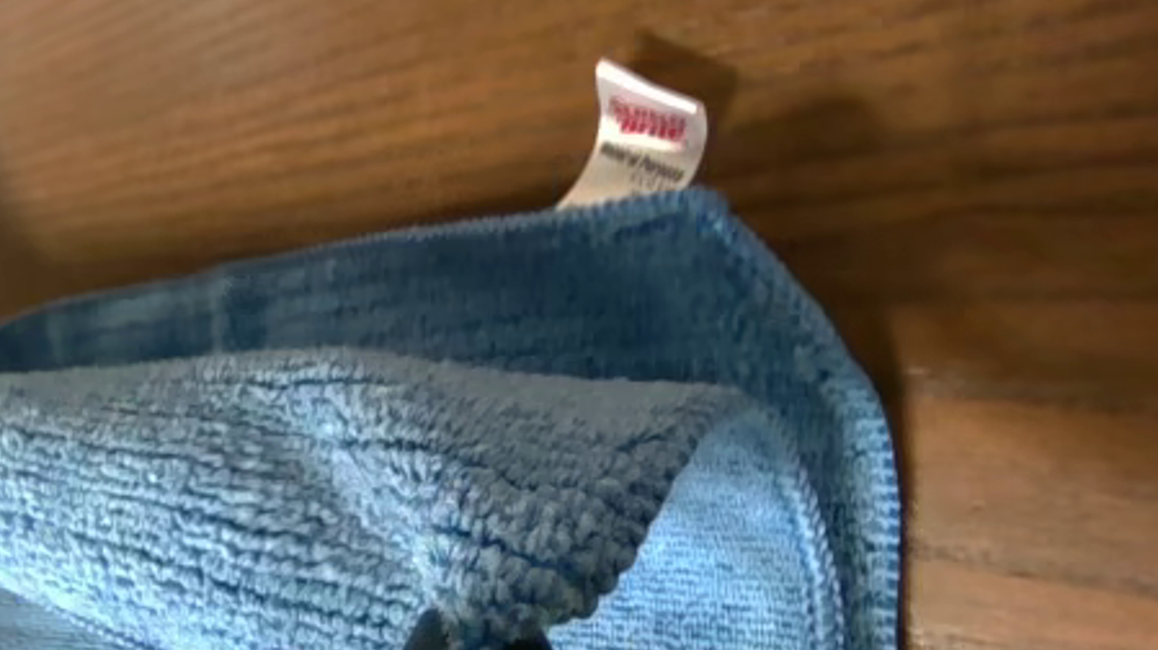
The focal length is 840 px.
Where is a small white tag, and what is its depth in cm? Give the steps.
Location: (651, 132)
Edge pixels: (599, 137), (696, 162)
Size in pixels = sqrt((696 - 599)**2 + (162 - 137)**2) = 100 px
Real size ~ 1.8 cm
Distance = focal length * real size / size in pixels = 840 * 1.8 / 100 = 15.1 cm
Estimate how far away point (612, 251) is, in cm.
14.5
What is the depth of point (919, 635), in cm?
12.7
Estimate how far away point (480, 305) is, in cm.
16.5
